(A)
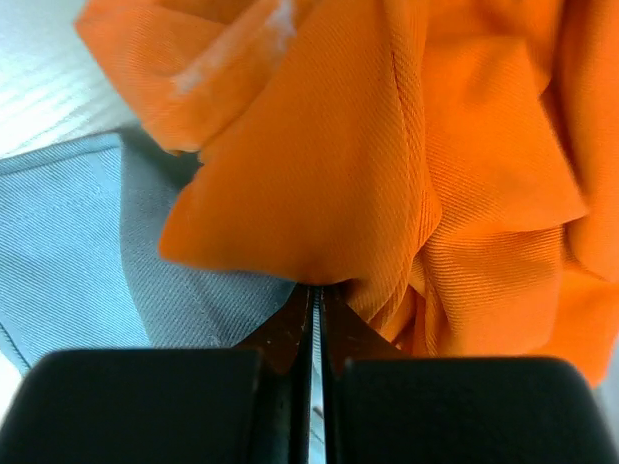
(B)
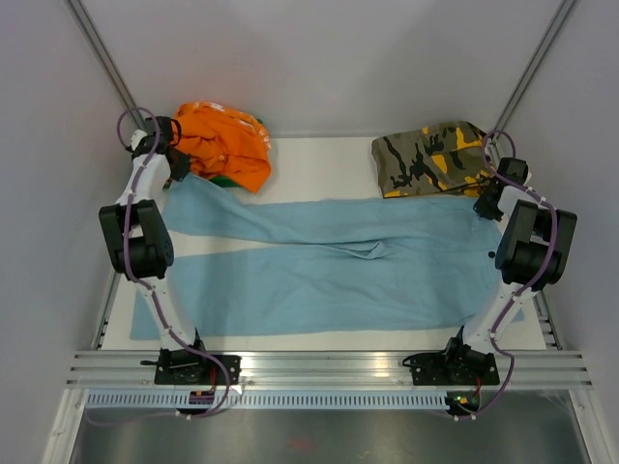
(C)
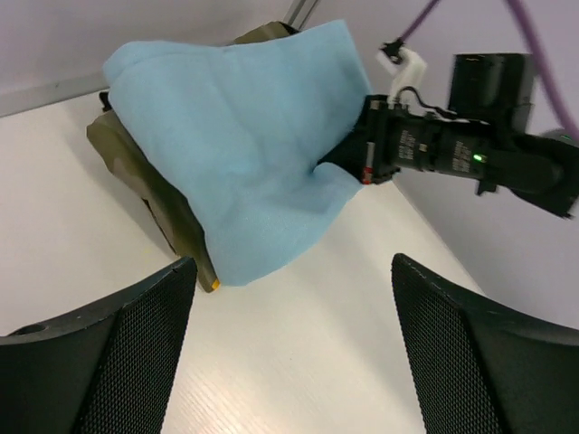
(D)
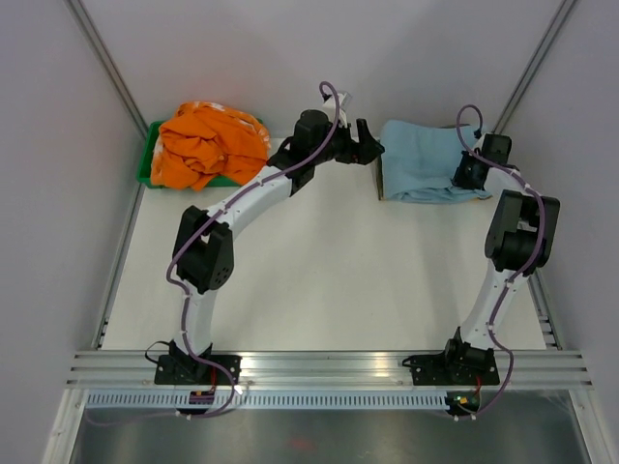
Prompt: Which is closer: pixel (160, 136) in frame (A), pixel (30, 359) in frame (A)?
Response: pixel (160, 136) in frame (A)

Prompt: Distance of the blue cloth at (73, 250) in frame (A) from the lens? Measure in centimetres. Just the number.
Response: 20.1

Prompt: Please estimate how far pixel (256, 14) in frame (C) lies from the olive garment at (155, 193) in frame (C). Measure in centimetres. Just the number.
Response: 37.7

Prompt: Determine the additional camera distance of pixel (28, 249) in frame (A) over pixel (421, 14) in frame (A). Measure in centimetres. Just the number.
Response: 8.1

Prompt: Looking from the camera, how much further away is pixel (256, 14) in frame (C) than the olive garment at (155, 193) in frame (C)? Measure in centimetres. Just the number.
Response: 21.8

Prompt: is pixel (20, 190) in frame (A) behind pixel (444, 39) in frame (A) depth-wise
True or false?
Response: True

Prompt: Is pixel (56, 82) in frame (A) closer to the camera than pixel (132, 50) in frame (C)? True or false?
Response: True

